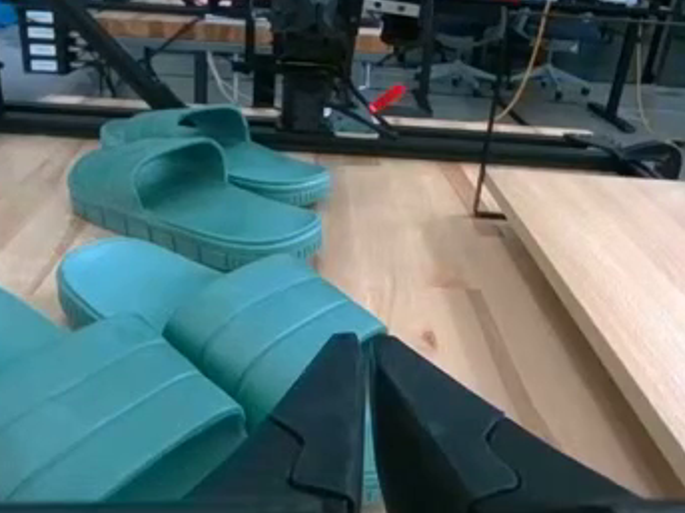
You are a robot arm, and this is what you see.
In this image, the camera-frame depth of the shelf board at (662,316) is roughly 37.7 cm.
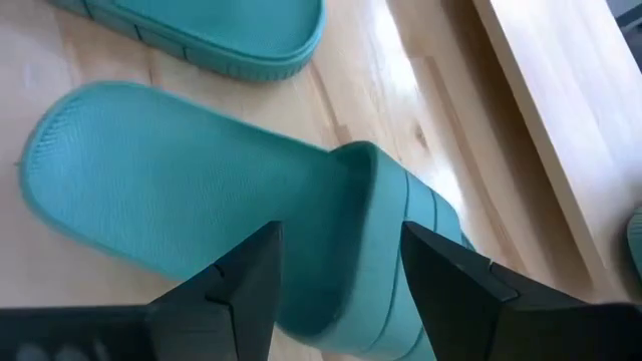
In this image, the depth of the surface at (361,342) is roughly 13.6 cm.
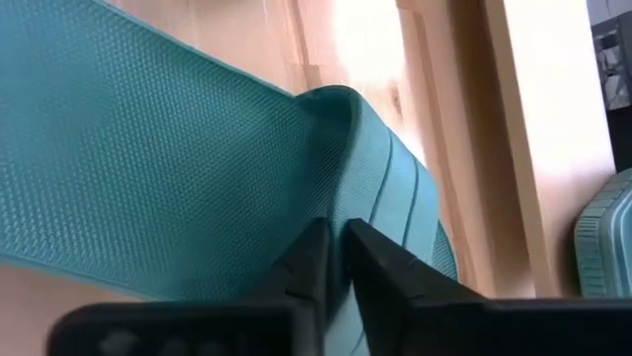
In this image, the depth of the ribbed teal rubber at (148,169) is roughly 11.3 cm.
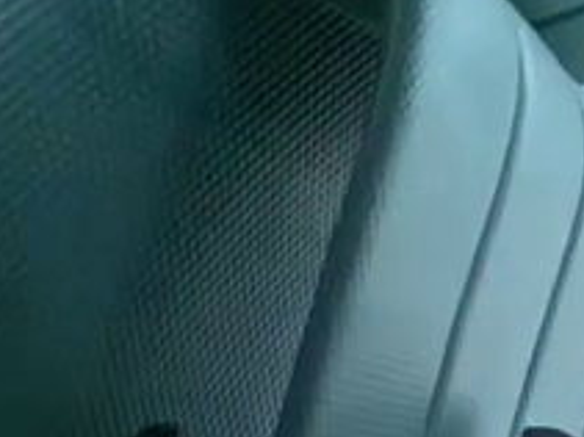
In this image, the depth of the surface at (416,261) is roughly 9.4 cm.
